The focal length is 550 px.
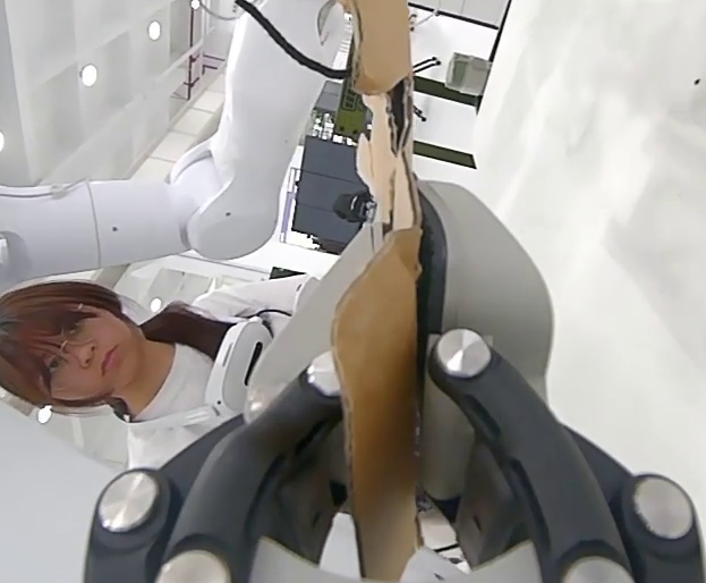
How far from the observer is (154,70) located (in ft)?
21.35

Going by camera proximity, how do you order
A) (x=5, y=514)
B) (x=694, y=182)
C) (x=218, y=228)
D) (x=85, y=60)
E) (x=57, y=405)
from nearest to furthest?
1. (x=694, y=182)
2. (x=5, y=514)
3. (x=218, y=228)
4. (x=57, y=405)
5. (x=85, y=60)

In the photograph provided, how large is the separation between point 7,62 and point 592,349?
18.214ft

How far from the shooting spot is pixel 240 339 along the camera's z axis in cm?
88.7

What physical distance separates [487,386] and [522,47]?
1.646 feet

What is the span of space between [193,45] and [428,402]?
7865 mm

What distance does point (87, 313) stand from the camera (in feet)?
2.84

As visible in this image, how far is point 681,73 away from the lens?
232 mm

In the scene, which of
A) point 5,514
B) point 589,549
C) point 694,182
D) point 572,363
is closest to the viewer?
point 589,549

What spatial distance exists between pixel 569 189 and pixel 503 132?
19.5 cm

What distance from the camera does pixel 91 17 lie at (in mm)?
5264

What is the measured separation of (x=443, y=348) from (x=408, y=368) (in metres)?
0.01

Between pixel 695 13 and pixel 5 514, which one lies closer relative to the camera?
pixel 695 13

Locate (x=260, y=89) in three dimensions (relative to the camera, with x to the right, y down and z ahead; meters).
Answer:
(-0.084, -0.175, 0.463)

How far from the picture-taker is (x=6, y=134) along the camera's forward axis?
191.37 inches

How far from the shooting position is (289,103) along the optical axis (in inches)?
18.66

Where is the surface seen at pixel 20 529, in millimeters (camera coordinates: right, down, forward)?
(-197, 140, 350)

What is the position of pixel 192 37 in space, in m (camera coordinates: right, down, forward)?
(-2.167, -3.307, 6.951)

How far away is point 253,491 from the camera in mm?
74

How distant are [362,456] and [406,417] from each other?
0.60 inches

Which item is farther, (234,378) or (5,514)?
(234,378)

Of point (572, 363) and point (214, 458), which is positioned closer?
point (214, 458)

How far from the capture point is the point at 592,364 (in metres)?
0.29
